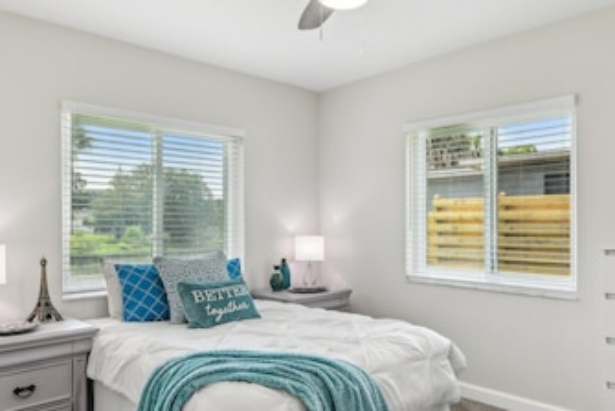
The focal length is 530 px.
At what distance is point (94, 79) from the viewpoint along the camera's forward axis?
12.2ft

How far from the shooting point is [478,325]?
373cm

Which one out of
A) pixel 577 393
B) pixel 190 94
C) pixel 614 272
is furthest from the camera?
pixel 190 94

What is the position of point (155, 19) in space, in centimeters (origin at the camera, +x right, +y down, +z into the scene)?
(-94, -116, 345)

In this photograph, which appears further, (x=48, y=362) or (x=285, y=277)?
(x=285, y=277)

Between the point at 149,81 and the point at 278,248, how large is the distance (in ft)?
5.64

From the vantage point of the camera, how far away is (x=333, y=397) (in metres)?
2.09

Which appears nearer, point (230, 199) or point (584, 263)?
point (584, 263)

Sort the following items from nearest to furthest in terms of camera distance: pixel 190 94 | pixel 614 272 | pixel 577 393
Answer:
pixel 614 272 < pixel 577 393 < pixel 190 94

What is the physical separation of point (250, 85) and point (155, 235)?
1.53 meters

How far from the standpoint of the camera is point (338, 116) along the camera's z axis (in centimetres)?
488

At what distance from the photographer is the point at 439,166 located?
413 cm

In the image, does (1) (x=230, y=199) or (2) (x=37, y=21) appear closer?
(2) (x=37, y=21)

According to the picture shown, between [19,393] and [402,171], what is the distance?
118 inches

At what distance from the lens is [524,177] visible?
11.8ft

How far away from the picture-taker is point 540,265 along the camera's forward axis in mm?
3463

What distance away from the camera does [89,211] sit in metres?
3.68

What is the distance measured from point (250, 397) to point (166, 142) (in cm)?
262

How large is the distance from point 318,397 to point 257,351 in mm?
509

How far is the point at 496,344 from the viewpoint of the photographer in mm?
3603

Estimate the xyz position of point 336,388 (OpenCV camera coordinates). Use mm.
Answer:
(126, 753, 2126)

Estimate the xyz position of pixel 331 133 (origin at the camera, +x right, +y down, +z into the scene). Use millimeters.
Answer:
(238, -665, 4936)

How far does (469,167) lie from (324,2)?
203cm
